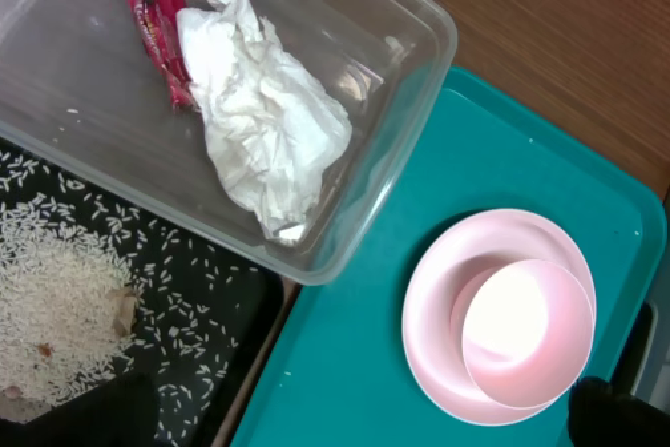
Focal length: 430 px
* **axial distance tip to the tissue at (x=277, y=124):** 23.5 centimeters
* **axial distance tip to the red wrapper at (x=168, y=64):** 22.9 centimeters
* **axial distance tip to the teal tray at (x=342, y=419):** 18.6 centimeters
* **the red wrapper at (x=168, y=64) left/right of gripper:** left
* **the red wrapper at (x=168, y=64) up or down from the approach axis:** up
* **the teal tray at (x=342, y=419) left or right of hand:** left
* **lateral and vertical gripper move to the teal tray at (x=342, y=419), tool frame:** left by 2.0 centimeters and down by 22.0 centimeters
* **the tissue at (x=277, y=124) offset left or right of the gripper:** left by 6.2 centimeters
